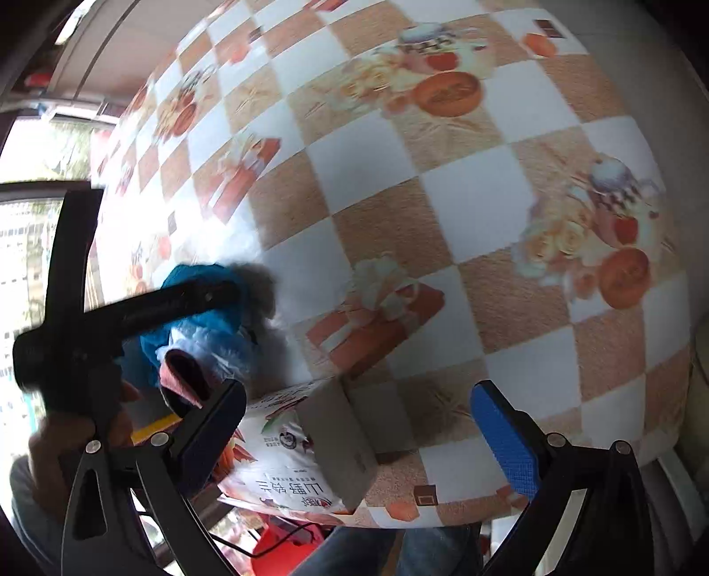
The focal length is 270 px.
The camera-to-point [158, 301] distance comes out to 117 millimetres.
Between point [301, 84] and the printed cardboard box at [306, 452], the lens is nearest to the printed cardboard box at [306, 452].
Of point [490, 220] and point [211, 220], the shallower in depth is point [490, 220].
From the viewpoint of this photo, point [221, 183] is 218 millimetres away.
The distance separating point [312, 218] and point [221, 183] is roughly 112 millimetres.
